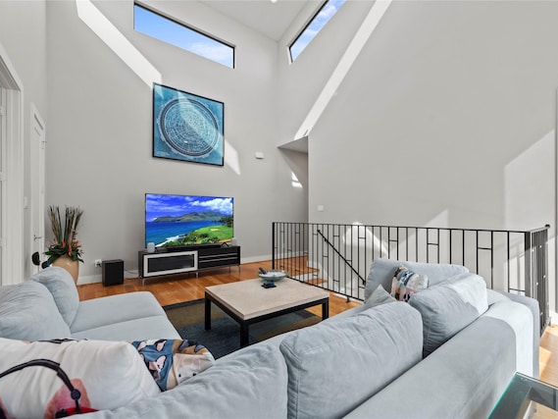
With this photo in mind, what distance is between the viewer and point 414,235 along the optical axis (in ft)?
11.4

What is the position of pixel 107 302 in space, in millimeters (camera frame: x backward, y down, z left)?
(-2060, 696, 1278)

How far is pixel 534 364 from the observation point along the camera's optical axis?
1.43 meters

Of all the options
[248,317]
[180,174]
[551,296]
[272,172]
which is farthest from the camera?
[272,172]

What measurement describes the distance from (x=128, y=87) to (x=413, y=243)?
5.04 meters

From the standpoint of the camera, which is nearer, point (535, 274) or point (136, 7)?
point (535, 274)

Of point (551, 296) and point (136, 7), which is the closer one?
point (551, 296)

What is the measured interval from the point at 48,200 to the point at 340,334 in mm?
4691

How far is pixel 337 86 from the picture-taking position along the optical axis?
4.60 m

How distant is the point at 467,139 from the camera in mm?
2996

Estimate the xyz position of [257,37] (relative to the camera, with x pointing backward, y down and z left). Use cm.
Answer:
(-595, -380, 47)

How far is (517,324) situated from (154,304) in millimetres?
2235

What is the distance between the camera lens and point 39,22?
3268 millimetres

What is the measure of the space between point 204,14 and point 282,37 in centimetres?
177

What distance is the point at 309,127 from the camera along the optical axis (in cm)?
524

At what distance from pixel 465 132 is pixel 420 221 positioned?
1156 millimetres

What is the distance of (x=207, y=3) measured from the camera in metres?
5.17

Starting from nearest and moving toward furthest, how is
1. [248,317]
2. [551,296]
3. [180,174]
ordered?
[248,317] → [551,296] → [180,174]

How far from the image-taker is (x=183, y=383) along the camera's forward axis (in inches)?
25.5

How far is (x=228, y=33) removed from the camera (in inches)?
218

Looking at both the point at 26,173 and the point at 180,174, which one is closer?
the point at 26,173

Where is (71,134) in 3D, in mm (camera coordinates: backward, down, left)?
(-4111, -1106, 3074)

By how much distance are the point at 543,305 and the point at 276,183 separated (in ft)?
15.7
